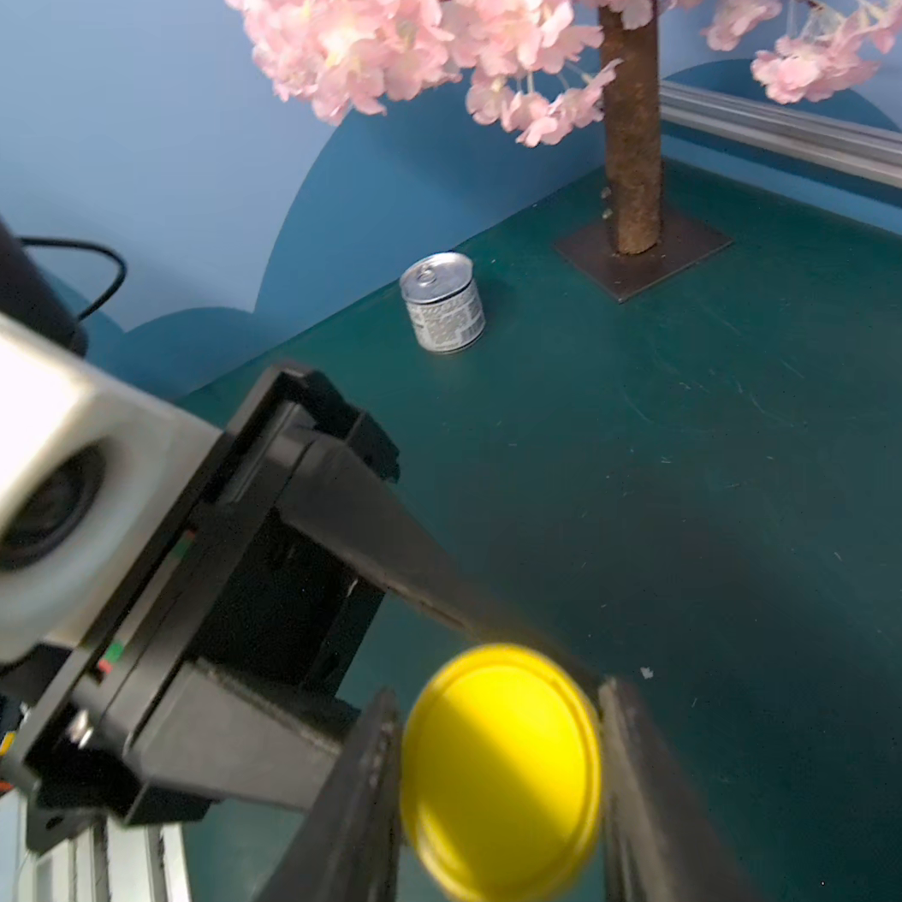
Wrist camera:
Let's figure out how wide the tin can located at 441,291 is.
1) 7 cm
2) 4 cm
=> 1)
How long would the tin can located at 441,291 be if I held it up to a ruler?
1) 19 cm
2) 10 cm
=> 2)
How far does the camera sit from the yellow lid located at 503,768?
1) 4 cm
2) 9 cm
=> 2)
